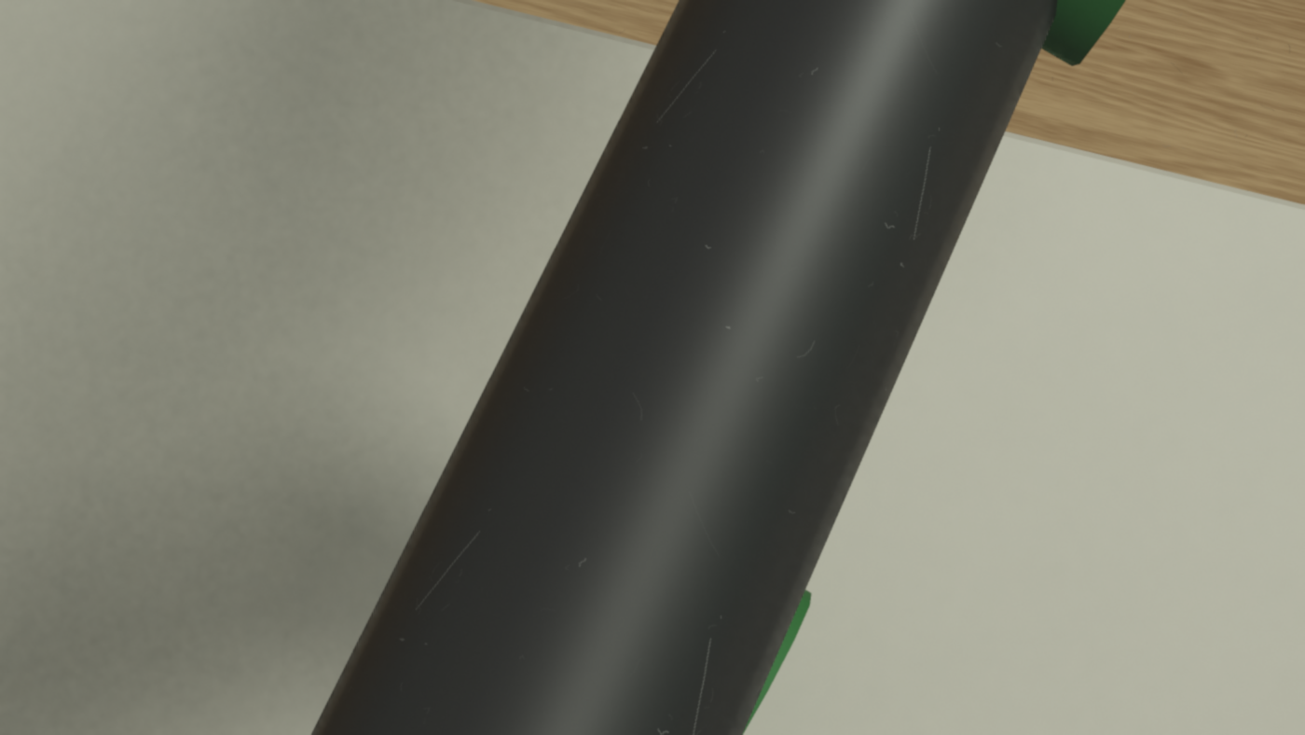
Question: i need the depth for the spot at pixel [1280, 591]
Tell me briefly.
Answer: Depth: 27.5 in.

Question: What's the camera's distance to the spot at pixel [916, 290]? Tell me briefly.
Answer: 11.3 in, roughly.

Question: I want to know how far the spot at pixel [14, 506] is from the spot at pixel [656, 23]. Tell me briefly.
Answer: Around 33.3 in.

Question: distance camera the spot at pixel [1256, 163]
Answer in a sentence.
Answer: It's roughly 58.2 in from the lens.

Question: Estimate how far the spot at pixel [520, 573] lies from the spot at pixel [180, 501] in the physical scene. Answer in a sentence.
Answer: It comes to 17.7 in.

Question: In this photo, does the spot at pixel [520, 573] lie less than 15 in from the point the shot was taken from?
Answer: yes

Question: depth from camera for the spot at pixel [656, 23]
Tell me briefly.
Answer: About 58.1 in.

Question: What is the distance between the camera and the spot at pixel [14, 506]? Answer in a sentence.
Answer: That's 27.2 in.

